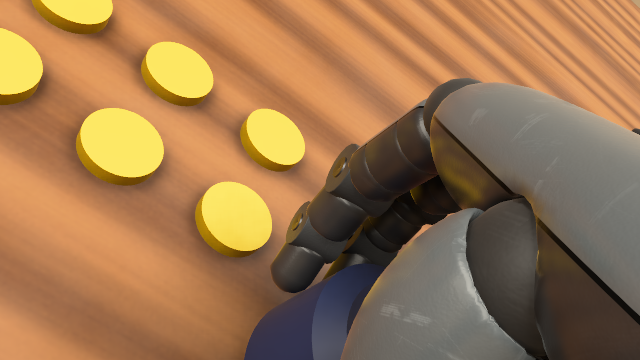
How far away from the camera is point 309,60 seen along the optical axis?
0.310 metres

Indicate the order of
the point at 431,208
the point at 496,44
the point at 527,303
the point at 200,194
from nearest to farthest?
1. the point at 527,303
2. the point at 431,208
3. the point at 200,194
4. the point at 496,44

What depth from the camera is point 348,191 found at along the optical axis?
16.9 cm

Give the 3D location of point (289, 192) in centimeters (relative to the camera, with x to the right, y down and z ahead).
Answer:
(-1.3, 0.5, 25.0)

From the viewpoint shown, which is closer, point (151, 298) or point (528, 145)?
point (528, 145)

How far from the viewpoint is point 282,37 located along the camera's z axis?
30.7 cm

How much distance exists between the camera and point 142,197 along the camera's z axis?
207 millimetres

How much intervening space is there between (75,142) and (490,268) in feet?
0.545

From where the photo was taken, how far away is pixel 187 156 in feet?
0.749

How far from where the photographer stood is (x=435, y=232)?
93 mm

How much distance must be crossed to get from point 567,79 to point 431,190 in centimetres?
41.4

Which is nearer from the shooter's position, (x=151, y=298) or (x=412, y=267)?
(x=412, y=267)

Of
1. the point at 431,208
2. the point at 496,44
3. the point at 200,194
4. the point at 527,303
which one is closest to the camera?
the point at 527,303

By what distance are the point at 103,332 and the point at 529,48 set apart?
45.3 centimetres

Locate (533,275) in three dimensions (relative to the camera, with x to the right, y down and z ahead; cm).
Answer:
(3.0, 1.3, 8.0)

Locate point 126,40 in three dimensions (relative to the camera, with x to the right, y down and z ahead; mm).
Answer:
(-82, -59, 242)

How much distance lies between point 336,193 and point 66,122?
10.5 centimetres

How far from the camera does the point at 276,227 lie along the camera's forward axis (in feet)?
0.772

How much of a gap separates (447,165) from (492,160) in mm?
16

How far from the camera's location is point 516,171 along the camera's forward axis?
3.57 inches

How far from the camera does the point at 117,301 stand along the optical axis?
0.182m

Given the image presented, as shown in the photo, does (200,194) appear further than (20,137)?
Yes

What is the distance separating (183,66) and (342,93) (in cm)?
9.7
